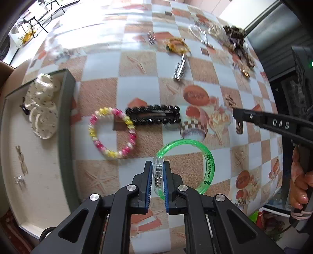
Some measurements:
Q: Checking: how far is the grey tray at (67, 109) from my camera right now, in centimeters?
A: 13.8
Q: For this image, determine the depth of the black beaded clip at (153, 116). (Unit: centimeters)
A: 17.1
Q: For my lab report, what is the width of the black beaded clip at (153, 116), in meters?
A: 0.028
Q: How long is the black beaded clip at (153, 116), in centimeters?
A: 7.7
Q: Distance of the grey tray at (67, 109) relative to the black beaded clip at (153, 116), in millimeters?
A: 131
